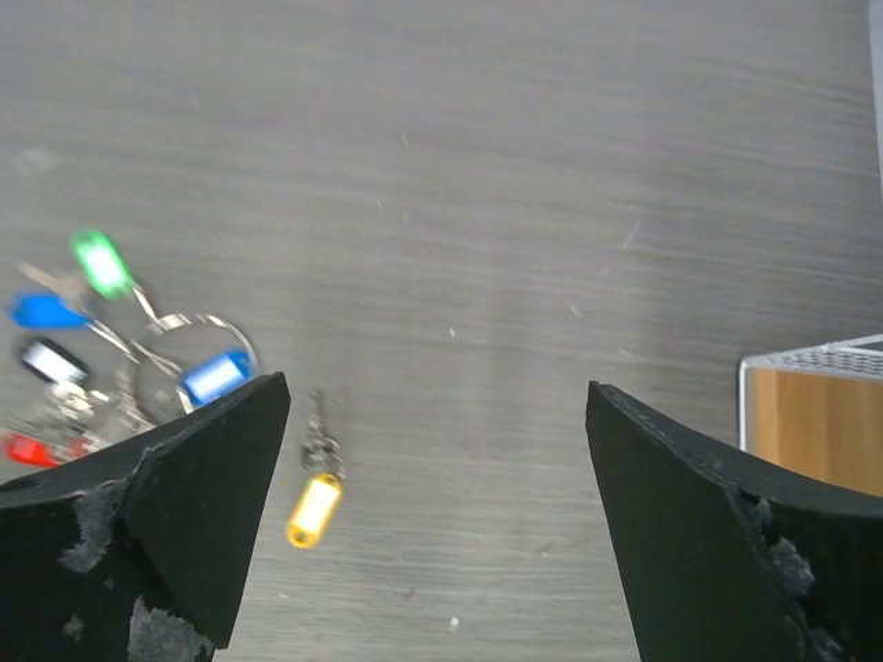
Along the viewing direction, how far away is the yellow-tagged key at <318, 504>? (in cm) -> 34.5 cm
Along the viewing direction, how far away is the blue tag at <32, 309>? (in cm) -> 34.3 cm
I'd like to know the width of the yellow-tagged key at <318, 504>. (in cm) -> 2.3 cm
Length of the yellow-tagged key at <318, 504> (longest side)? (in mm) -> 49 mm
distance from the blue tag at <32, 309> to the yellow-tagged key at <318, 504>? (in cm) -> 22.2 cm
